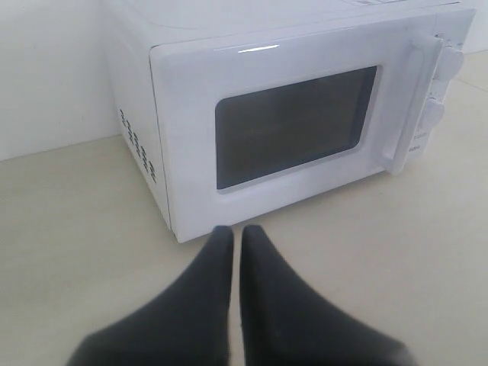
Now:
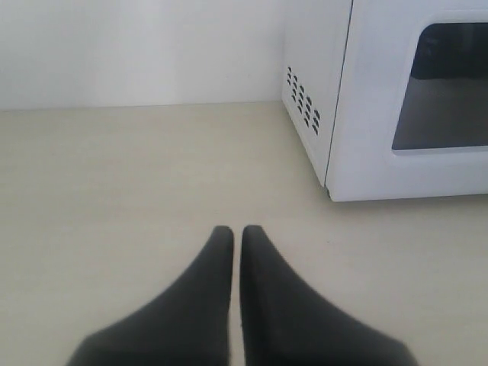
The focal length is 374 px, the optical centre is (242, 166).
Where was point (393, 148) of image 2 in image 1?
[218, 188]
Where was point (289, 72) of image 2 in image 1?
[121, 114]
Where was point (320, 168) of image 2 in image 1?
[165, 214]
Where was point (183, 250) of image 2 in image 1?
[45, 336]
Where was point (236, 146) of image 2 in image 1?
[83, 197]
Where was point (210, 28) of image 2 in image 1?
[25, 81]
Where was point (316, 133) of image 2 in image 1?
[155, 182]
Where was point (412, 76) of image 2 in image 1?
[217, 132]
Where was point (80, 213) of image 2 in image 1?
out of view
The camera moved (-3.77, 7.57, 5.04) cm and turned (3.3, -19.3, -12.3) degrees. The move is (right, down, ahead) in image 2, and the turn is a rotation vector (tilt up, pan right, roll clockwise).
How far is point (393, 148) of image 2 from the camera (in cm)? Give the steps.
Same point in image 1: (218, 188)
Lens distortion: small
Without the rotation = (218, 188) rotated by (-3.3, 19.3, 12.3) degrees = (339, 219)
Shift in y = 219 - 148 = 71 px
Pixels from centre = 219 - 166 = 53 px
Depth = (focal length * move down - pixels from centre * move ahead) / shift = (374 * 7.57 - 53 * 5.04) / 71 = (2831.18 - 267.12) / 71 = 2564.06 / 71 = 36.1 cm
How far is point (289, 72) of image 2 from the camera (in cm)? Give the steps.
Same point in image 1: (121, 114)
Lens distortion: small
Without the rotation = (121, 114) rotated by (-3.3, 19.3, 12.3) degrees = (261, 127)
Shift in y = 127 - 72 = 55 px
Pixels from centre = 127 - 166 = -39 px
Depth = (focal length * move down - pixels from centre * move ahead) / shift = (374 * 7.57 - (-39) * 5.04) / 55 = (2831.18 - (-196.56)) / 55 = 3027.74 / 55 = 55.0 cm
